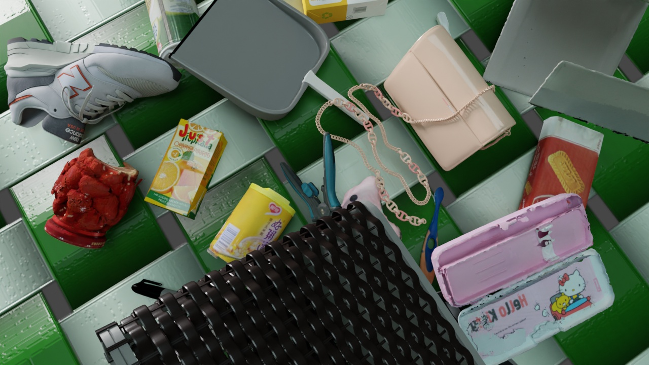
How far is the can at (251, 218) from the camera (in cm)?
58.3
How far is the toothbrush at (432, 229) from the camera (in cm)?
61.2
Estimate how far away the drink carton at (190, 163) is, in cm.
61.0
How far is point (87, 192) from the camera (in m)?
0.53
